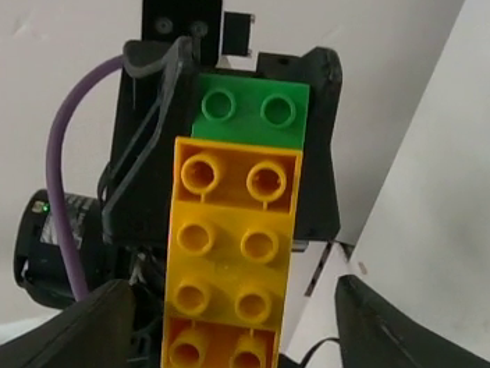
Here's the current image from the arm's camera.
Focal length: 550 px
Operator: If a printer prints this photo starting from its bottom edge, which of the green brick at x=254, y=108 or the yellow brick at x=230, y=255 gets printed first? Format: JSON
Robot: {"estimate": "the yellow brick"}
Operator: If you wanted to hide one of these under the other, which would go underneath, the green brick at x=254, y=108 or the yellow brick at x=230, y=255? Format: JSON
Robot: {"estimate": "the green brick"}
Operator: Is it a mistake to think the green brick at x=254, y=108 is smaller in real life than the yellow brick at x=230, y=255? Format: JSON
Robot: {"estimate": "no"}
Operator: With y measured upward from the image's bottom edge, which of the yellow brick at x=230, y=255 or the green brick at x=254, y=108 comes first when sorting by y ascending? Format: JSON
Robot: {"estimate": "the yellow brick"}
